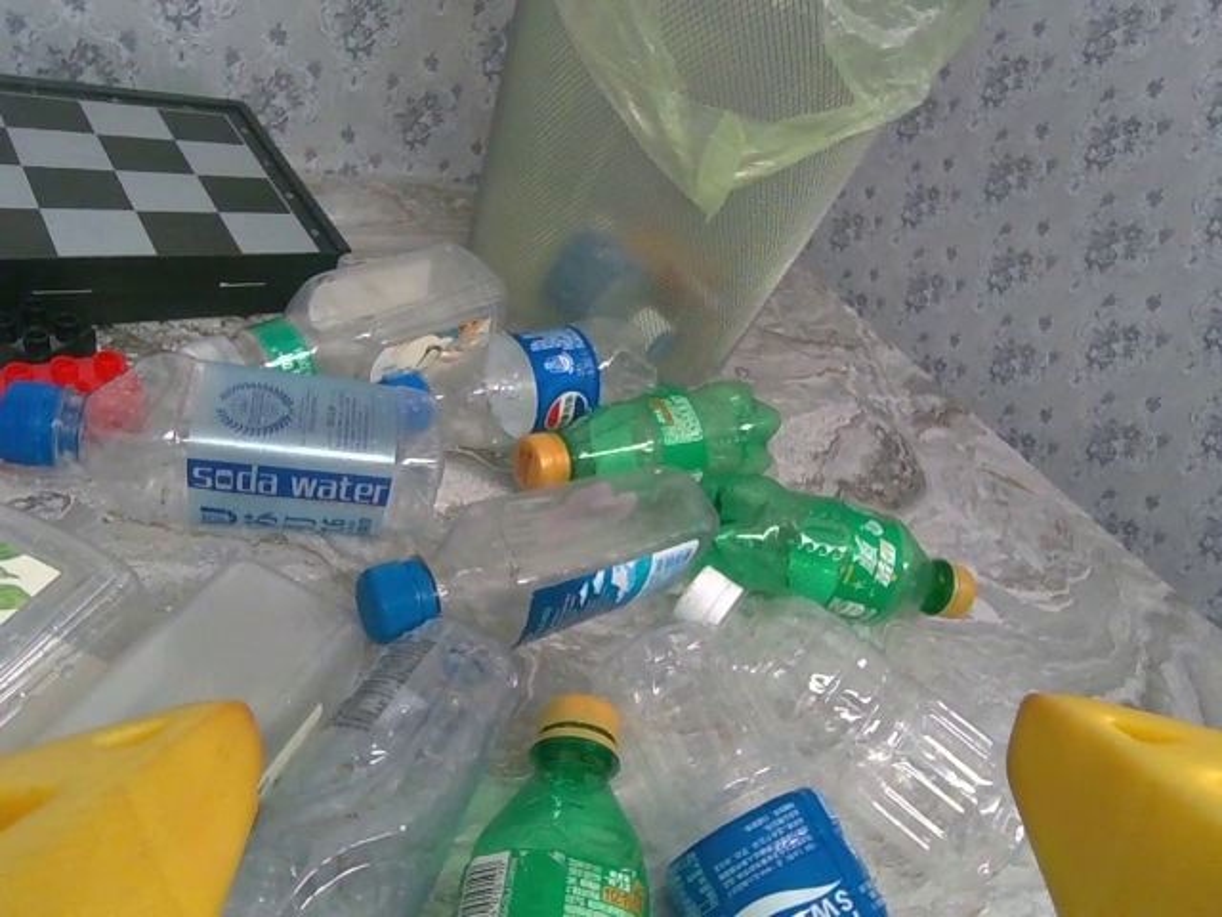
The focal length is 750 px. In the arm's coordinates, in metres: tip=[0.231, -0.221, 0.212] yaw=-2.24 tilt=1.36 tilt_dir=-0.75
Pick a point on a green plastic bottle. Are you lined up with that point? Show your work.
Green plastic bottle: at (715, 428)
Going straight down, the gripper lands: below the image
Gap right in the image: about 0.100 m
Gap up in the image: about 0.277 m
Image right, in the arm's axes = (cos(yaw), sin(yaw)) = (cos(-2.24), sin(-2.24)) = (-0.620, -0.784)
Image up, in the arm's axes = (-sin(yaw), cos(yaw)) = (0.784, -0.620)
Move = gap right * image right + gap up * image up = 0.100 * (-0.620, -0.784) + 0.277 * (0.784, -0.620) = (0.155, -0.250) m
Goal = tip + move = (0.231, -0.221) + (0.155, -0.250) = (0.386, -0.471) m
Distance to move = sqrt(0.155^2 + (-0.250)^2) = 0.294 m
Lined up (within 0.02 m)? 0.294 >= 0.02, so no
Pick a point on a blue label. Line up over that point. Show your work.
Blue label: at (562, 354)
Going straight down, the gripper lands: below the image
Gap right in the image: about 0.011 m
Gap up in the image: about 0.298 m
Image right, in the arm's axes = (cos(yaw), sin(yaw)) = (cos(-2.24), sin(-2.24)) = (-0.620, -0.784)
Image up, in the arm's axes = (-sin(yaw), cos(yaw)) = (0.784, -0.620)
Move = gap right * image right + gap up * image up = 0.011 * (-0.620, -0.784) + 0.298 * (0.784, -0.620) = (0.227, -0.193) m
Goal = tip + move = (0.231, -0.221) + (0.227, -0.193) = (0.458, -0.414) m
Distance to move = sqrt(0.227^2 + (-0.193)^2) = 0.298 m
Lined up already (within 0.02 m)? 0.298 >= 0.02, so no
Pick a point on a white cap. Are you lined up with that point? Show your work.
White cap: at (715, 593)
Going straight down, the gripper lands: below the image
Gap right in the image: about 0.099 m
Gap up in the image: about 0.174 m
Image right, in the arm's axes = (cos(yaw), sin(yaw)) = (cos(-2.24), sin(-2.24)) = (-0.620, -0.784)
Image up, in the arm's axes = (-sin(yaw), cos(yaw)) = (0.784, -0.620)
Move = gap right * image right + gap up * image up = 0.099 * (-0.620, -0.784) + 0.174 * (0.784, -0.620) = (0.075, -0.185) m
Goal = tip + move = (0.231, -0.221) + (0.075, -0.185) = (0.306, -0.406) m
Distance to move = sqrt(0.075^2 + (-0.185)^2) = 0.200 m
Lined up (within 0.02 m)? 0.200 >= 0.02, so no
